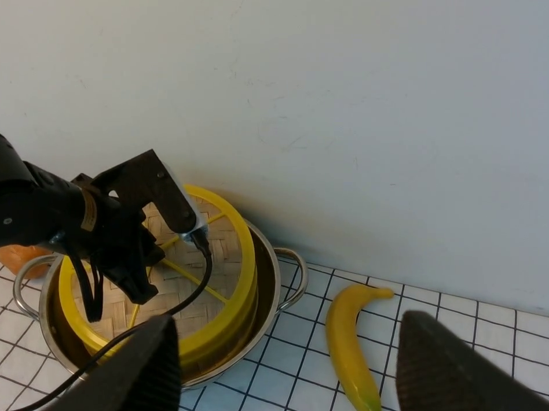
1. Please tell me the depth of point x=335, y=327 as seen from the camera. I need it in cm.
63 cm.
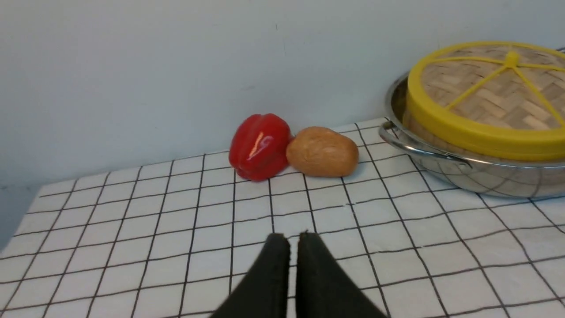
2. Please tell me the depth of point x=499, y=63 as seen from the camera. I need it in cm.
47 cm.
